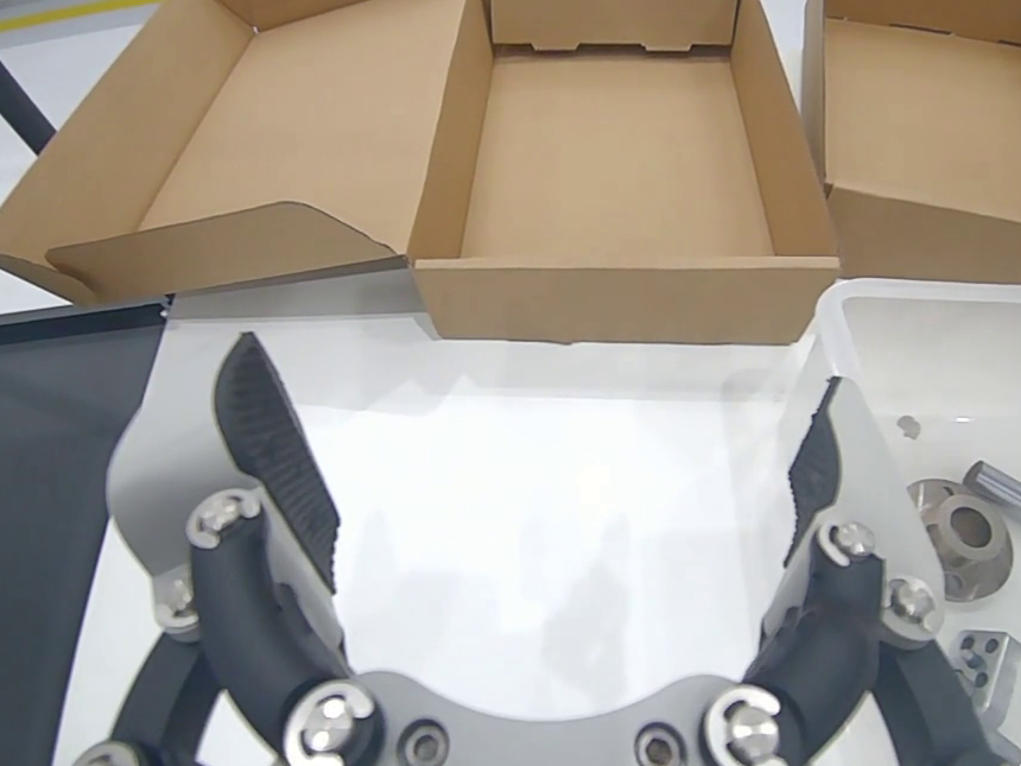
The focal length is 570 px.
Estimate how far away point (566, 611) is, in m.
0.256
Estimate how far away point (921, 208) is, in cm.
28.9
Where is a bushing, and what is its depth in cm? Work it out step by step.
Pixel: (956, 531)
Opposite edges: (947, 480), (989, 595)
Size in the image = sqrt((989 - 947)^2 + (595 - 480)^2) = 122 px
True size ≈ 5.4 cm
Depth = focal length * true size / size in the image = 570 * 5.4 / 122 = 25.2 cm
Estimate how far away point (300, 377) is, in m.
0.332
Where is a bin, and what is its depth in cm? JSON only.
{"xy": [831, 304], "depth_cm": 23.1}
